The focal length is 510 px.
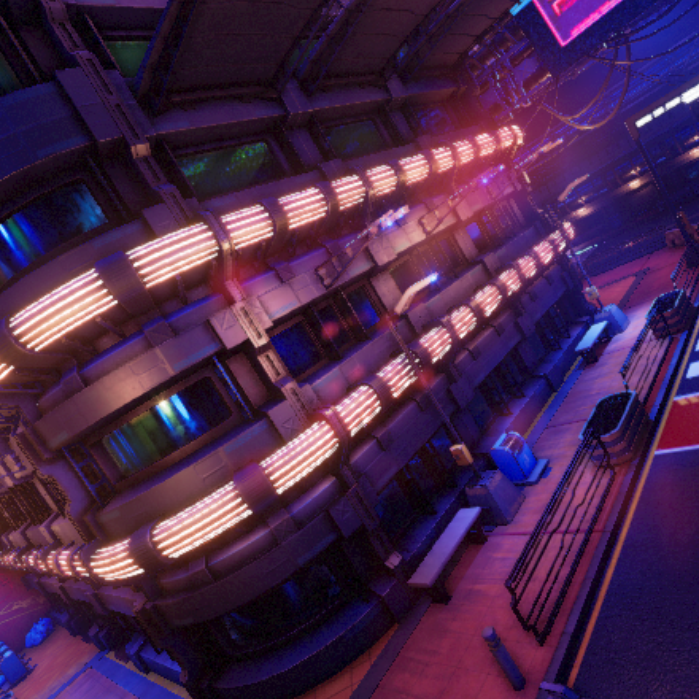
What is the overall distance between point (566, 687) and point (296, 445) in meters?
5.97

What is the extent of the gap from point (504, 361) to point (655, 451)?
19.5 ft

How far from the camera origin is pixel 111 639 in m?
19.1

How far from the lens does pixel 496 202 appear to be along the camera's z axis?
787 inches

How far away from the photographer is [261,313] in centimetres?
1126

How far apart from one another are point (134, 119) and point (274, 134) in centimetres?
430

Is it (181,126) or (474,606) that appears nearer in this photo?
(474,606)

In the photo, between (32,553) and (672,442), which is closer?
(672,442)

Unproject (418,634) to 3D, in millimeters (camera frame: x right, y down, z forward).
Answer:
(1429, 5839, 10336)

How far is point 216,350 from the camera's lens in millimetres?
10482

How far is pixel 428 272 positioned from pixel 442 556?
914 centimetres

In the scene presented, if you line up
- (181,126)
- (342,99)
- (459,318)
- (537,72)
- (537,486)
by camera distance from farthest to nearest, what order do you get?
(537,72) > (342,99) > (459,318) > (537,486) > (181,126)

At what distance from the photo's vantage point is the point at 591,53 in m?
24.2

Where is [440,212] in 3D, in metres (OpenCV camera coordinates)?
(3.10, -4.62, 17.01)

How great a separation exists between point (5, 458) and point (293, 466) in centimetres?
987

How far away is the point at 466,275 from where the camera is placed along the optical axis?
16827mm

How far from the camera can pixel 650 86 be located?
38.6 meters

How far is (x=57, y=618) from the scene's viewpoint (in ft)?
82.6

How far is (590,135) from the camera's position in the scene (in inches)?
1726

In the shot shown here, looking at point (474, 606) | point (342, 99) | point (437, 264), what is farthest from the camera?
point (437, 264)

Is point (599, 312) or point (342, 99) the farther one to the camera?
point (599, 312)

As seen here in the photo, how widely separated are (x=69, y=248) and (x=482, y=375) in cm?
1148

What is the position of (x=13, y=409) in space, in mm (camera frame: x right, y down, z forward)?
(-7772, 1385, 12131)
